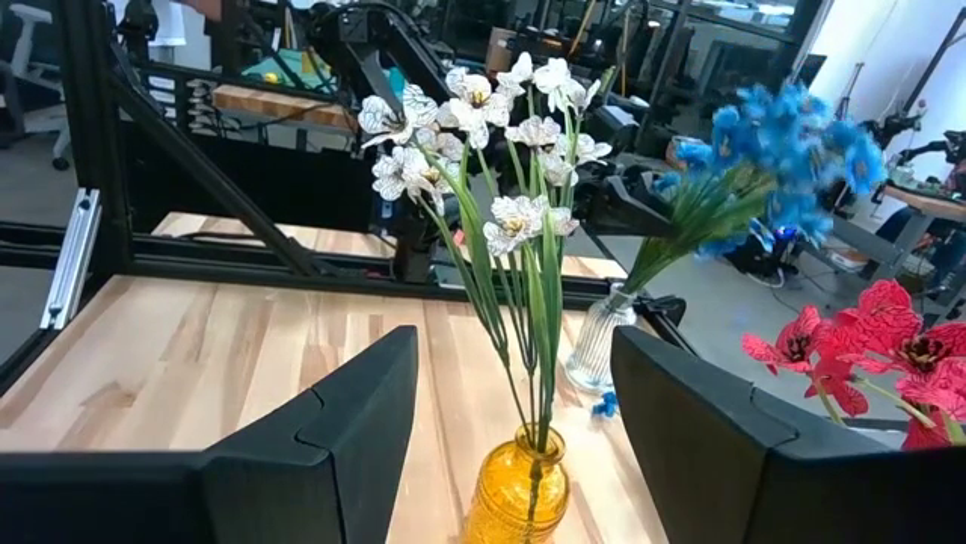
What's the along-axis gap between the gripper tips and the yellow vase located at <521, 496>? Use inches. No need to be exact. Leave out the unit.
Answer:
6
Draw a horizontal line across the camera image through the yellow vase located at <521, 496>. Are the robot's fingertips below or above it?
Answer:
above
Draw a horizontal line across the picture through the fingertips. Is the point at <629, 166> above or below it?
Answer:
above
